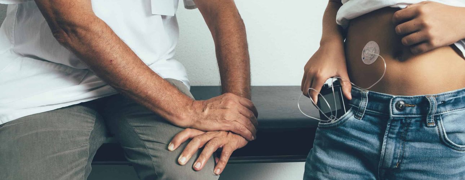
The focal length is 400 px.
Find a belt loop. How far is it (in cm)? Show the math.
Location: (431, 111)
Edges: (430, 126), (432, 95)
Span in the image = √((432 - 430)² + (126 - 95)²) = 31 px
Real span ≈ 5.5 cm
Distance from the camera = focal length · real span / span in the image = 400 · 5.5 / 31 = 71.0 cm
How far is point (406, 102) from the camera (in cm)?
72.4
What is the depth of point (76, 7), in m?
0.886
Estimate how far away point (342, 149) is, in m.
0.799
